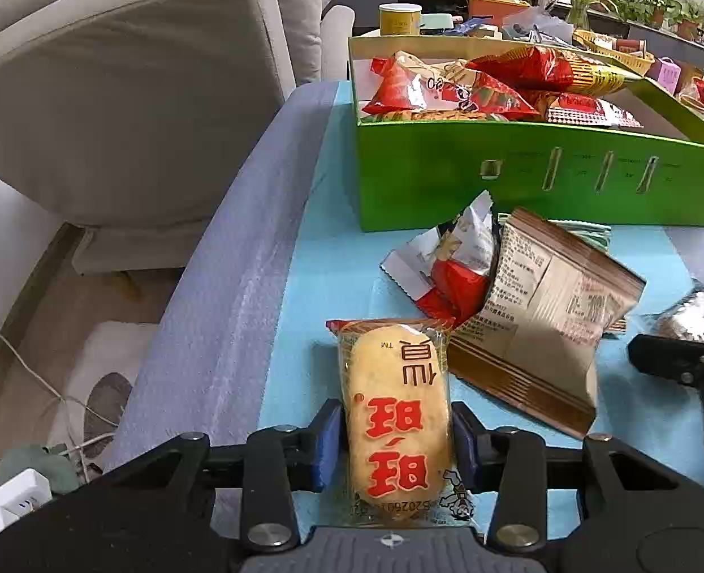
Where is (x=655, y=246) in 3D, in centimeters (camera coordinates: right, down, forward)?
(20.1, -3.1, 22.9)

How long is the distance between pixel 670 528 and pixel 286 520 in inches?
2.61

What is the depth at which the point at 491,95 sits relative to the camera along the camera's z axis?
0.905ft

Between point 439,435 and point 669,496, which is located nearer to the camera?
point 669,496

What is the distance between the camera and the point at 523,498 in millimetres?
66

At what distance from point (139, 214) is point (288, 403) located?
68.5 centimetres

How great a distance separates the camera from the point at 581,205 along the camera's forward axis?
233mm

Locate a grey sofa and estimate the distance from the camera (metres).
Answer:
(109,75), 0.375 metres

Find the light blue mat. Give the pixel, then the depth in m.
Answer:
[330,273], 0.225 m

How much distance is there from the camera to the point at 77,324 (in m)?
0.893

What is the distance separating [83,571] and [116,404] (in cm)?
83.1

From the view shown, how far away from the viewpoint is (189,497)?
2.77 inches

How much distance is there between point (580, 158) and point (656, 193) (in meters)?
0.073

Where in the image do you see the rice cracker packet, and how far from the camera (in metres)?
(396, 414), 0.135 metres

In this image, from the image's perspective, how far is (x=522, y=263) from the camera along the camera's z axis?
0.571 ft

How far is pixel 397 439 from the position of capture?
13.0cm

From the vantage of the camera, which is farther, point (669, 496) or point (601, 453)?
point (601, 453)

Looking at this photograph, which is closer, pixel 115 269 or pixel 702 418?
pixel 702 418

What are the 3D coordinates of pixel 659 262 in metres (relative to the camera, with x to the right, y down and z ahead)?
(0.195, -0.019, 0.218)

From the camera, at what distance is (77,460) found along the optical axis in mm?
631
